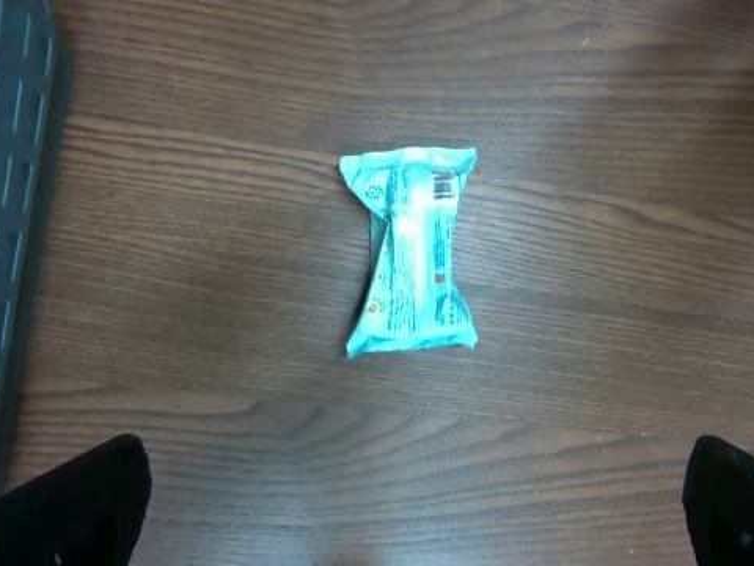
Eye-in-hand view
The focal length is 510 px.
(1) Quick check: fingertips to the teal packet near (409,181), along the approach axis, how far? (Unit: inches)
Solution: Around 9.0in.
